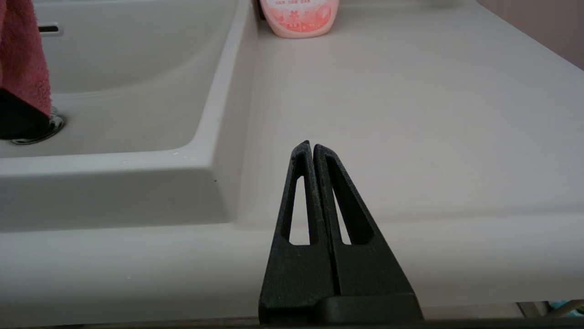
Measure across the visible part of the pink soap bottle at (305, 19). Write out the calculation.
Physical span ≈ 9.2 cm
Edges: (266, 19), (334, 19)
Span in pixels = 334 − 266 = 68 px
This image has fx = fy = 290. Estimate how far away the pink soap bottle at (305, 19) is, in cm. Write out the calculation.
Distance from the camera = focal length × physical span ÷ span in pixels = 290 × 9.2 ÷ 68 = 39.2 cm
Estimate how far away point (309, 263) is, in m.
0.074
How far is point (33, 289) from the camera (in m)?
0.183
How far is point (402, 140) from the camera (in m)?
0.261
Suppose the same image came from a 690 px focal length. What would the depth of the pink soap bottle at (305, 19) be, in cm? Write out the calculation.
Distance from the camera = focal length × physical span ÷ span in pixels = 690 × 9.2 ÷ 68 = 93.4 cm
